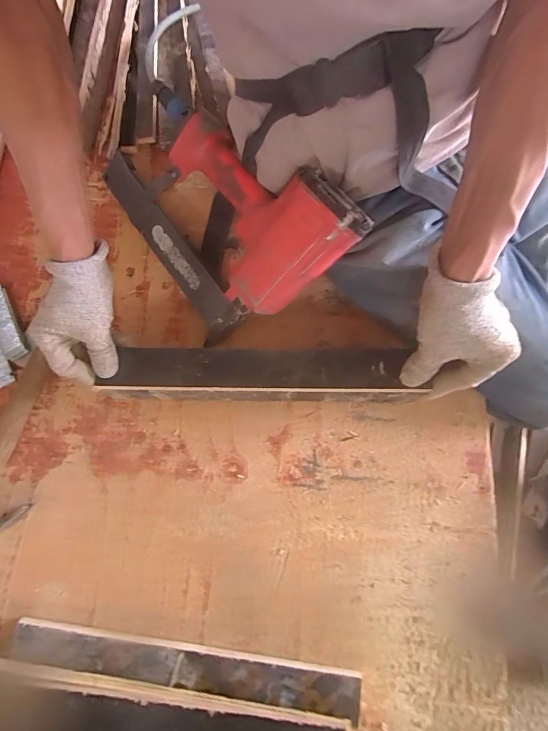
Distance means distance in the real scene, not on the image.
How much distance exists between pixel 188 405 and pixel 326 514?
0.211 meters

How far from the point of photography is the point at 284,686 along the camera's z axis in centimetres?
41.7

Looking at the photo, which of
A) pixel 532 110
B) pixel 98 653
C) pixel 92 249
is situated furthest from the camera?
pixel 98 653

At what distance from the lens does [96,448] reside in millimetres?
468

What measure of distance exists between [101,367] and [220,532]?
0.234m

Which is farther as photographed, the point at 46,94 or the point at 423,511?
the point at 423,511

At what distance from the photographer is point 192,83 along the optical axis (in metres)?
0.549

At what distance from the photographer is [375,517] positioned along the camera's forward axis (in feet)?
1.528

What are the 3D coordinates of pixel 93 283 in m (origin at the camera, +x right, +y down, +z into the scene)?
(-0.180, -0.083, 0.370)

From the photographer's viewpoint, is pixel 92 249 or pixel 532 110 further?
pixel 92 249

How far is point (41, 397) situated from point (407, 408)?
46.1cm

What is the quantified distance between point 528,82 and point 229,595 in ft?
1.799

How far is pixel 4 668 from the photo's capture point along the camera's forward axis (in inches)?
15.49

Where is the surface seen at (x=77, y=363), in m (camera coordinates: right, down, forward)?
(-0.217, -0.003, 0.412)

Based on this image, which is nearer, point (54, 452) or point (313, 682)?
point (313, 682)

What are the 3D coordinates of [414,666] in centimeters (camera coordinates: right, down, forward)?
(14.9, 31.9, 43.8)

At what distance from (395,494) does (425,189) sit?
34.4cm

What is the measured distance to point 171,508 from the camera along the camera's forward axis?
1.505 feet

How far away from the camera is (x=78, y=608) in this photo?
0.425m

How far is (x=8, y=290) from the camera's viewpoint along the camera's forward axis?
0.502 meters

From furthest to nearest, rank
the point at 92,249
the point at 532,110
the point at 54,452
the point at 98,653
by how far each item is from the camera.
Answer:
the point at 54,452
the point at 98,653
the point at 92,249
the point at 532,110

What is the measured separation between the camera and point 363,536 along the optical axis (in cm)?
46.2

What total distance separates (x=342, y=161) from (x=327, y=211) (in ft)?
0.226
